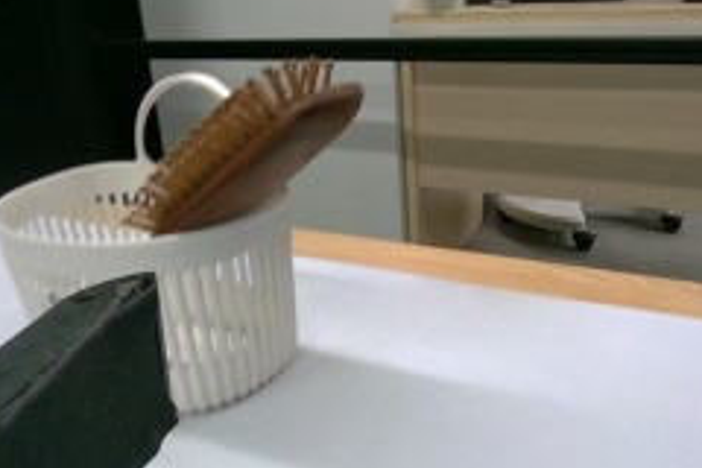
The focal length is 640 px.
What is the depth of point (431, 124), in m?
1.53
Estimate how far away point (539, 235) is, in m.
2.05
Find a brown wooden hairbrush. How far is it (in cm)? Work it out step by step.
Pixel: (279, 121)
Edges: (209, 118), (277, 190)
Size in pixels = sqrt((277 - 209)^2 + (190 - 118)^2) = 99 px
True size ≈ 4.3 cm
Distance = focal length * true size / size in pixels = 640 * 4.3 / 99 = 27.8 cm
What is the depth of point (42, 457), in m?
0.07
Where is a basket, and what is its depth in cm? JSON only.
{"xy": [220, 264], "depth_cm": 29.8}
